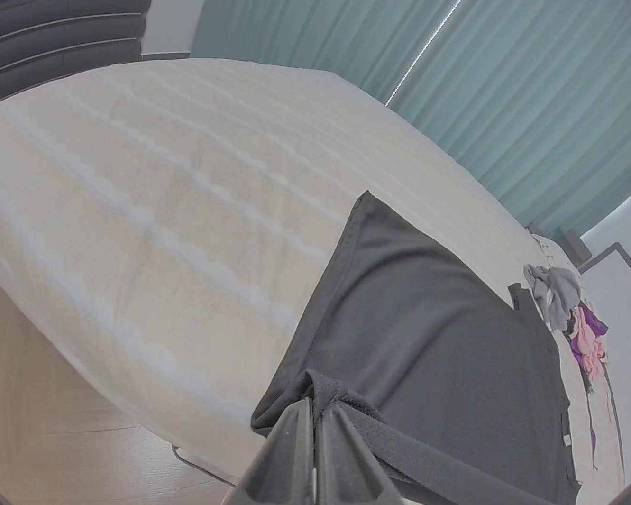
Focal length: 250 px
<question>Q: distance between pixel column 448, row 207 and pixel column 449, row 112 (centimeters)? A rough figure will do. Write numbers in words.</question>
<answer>one hundred twenty-three centimetres</answer>
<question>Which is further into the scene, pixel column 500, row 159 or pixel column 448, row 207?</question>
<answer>pixel column 500, row 159</answer>
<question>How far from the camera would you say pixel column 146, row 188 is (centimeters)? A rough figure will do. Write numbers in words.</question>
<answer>twenty centimetres</answer>
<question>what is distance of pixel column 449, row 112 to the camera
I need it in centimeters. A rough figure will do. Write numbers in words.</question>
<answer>one hundred thirty-five centimetres</answer>
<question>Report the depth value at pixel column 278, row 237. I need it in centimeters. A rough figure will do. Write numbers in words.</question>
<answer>twenty-four centimetres</answer>
